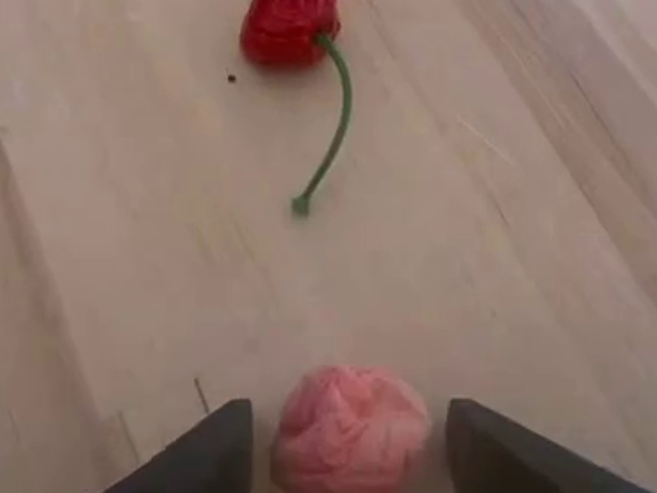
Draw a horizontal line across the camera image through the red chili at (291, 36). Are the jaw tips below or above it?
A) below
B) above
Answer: A
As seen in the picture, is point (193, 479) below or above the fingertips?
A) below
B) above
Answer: A
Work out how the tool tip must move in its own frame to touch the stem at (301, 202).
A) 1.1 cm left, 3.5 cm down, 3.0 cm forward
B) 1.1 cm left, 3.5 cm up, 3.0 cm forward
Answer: B
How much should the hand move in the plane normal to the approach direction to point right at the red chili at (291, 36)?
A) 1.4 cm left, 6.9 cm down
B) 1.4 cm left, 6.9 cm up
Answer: B
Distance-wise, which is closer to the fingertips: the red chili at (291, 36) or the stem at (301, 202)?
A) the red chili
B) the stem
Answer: B
